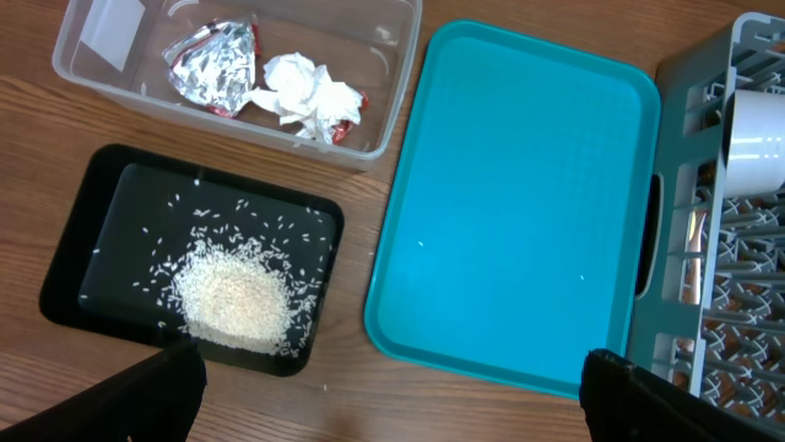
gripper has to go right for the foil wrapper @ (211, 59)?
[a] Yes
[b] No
b
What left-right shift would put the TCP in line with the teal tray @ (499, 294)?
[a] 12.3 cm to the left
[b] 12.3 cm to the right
b
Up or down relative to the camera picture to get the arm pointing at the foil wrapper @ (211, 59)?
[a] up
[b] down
a
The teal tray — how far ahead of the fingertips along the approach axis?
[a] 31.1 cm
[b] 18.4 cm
a
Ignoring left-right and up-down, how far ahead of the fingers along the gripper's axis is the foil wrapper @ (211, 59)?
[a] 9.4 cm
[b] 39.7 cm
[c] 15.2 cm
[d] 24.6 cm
b
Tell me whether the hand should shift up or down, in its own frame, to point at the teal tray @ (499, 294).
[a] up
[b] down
b
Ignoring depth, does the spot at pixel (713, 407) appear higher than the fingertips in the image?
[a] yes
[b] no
b
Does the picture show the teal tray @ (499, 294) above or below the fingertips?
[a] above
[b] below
a
